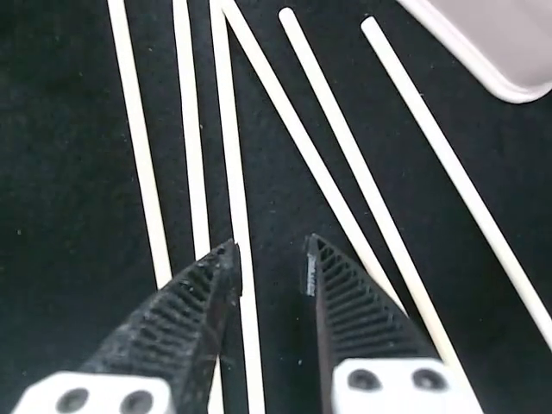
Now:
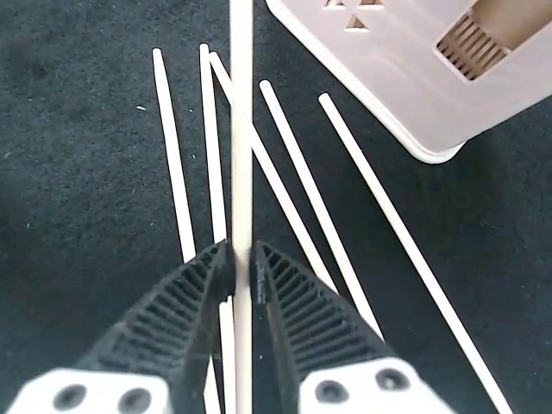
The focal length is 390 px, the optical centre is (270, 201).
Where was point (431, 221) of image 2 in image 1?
[515, 182]
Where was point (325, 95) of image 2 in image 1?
[370, 19]
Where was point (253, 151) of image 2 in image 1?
[276, 110]
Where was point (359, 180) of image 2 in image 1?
[417, 136]
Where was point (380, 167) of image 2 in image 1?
[447, 115]
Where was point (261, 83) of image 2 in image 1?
[281, 12]
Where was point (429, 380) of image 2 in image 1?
[501, 376]
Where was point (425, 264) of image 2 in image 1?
[504, 243]
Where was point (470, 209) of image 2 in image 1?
out of view
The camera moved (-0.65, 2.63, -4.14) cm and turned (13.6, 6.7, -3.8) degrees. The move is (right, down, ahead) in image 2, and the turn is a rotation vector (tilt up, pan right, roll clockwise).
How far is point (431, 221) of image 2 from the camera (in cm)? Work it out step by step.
Same point in image 1: (515, 182)
Lens distortion: small
Without the rotation = (515, 182) rotated by (-13.6, -6.7, 3.8) degrees = (457, 288)
Parallax in y = 288 - 221 = 67 px
Pixels from centre = 288 - 201 = 87 px
Depth = (focal length * move down - pixels from centre * move ahead) / parallax = (390 * 2.63 - 87 * (-4.14)) / 67 = (1025.7 - (-360.18)) / 67 = 1385.88 / 67 = 20.7 cm
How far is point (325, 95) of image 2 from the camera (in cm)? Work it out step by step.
Same point in image 1: (370, 19)
Lens distortion: small
Without the rotation = (370, 19) rotated by (-13.6, -6.7, 3.8) degrees = (325, 130)
Parallax in y = 130 - 95 = 35 px
Pixels from centre = 130 - 201 = -71 px
Depth = (focal length * move down - pixels from centre * move ahead) / parallax = (390 * 2.63 - (-71) * (-4.14)) / 35 = (1025.7 - 293.94) / 35 = 731.76 / 35 = 20.9 cm
